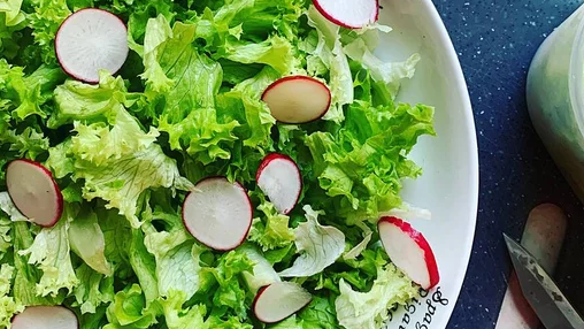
**I'm about to grab the cut vegetable at 91,44. How wide is it? Tell me briefly.**
About 1.3 in across.

**From where this photo was taken, how far away is the cut vegetable at 91,44? Tell me briefly.**
Maybe 21.1 in.

